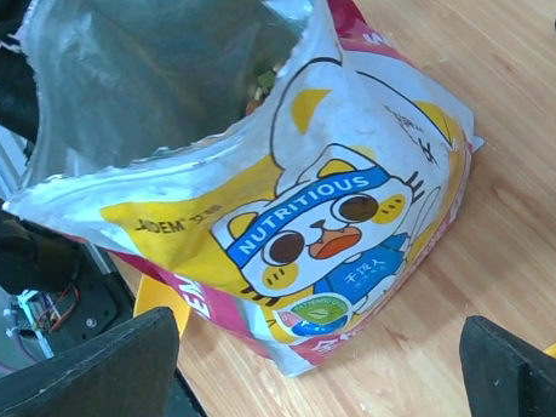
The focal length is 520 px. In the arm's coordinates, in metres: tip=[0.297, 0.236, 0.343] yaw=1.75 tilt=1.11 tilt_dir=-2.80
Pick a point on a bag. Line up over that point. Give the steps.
Bag: pixel (280, 207)
Going straight down, the gripper lands at: (455, 352)
Gap right in the image: about -0.060 m
Gap up in the image: about 0.071 m
Image right, in the arm's axes = (cos(yaw), sin(yaw)) = (cos(1.75), sin(1.75)) = (-0.178, 0.984)
Image up, in the arm's axes = (-sin(yaw), cos(yaw)) = (-0.984, -0.178)
Move = gap right * image right + gap up * image up = -0.060 * (-0.178, 0.984) + 0.071 * (-0.984, -0.178) = (-0.059, -0.072) m
Goal = tip + move = (0.297, 0.236) + (-0.059, -0.072) = (0.238, 0.164) m
Length of the move = sqrt((-0.059)^2 + (-0.072)^2) = 0.093 m
Lined up already (within 0.02 m)? 0.093 >= 0.02, so no
